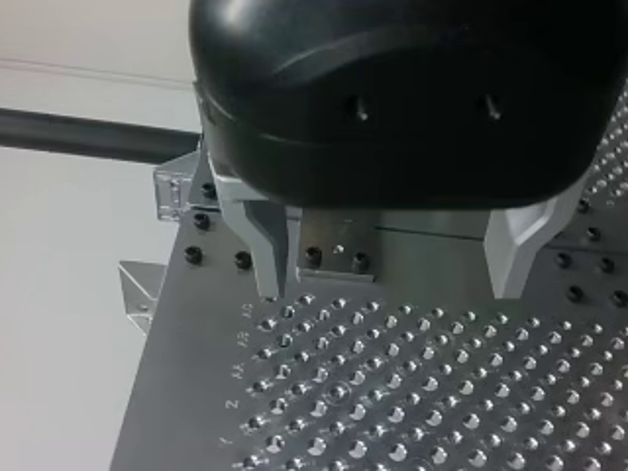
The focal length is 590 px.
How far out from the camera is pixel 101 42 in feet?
5.092

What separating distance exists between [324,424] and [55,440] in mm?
803

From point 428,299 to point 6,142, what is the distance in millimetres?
357

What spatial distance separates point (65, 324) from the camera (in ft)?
3.597

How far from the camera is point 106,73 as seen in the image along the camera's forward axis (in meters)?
1.612

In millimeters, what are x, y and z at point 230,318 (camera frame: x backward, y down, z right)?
(-334, 47, -46)

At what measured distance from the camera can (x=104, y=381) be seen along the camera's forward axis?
1023mm

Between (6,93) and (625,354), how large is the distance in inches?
61.42

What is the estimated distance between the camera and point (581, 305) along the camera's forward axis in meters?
0.371

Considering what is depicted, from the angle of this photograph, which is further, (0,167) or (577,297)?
(0,167)

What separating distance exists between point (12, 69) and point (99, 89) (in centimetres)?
23.5

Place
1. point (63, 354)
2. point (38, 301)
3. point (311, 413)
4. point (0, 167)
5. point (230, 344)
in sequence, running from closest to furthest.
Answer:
1. point (311, 413)
2. point (230, 344)
3. point (63, 354)
4. point (38, 301)
5. point (0, 167)

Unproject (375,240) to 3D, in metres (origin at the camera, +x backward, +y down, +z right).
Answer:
(-0.391, 0.003, 0.041)

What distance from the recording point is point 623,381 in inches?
13.06

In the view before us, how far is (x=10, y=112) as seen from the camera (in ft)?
1.604

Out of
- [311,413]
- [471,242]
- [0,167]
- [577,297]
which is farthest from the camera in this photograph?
[0,167]

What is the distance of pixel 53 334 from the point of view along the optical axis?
107.9 centimetres

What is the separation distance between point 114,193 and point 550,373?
117.4cm

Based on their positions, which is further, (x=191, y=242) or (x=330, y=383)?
(x=191, y=242)

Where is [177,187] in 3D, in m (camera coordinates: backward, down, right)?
(-0.442, -0.035, -0.099)

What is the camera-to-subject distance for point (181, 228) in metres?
0.381

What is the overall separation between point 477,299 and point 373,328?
0.241 feet

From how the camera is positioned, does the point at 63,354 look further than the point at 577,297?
Yes
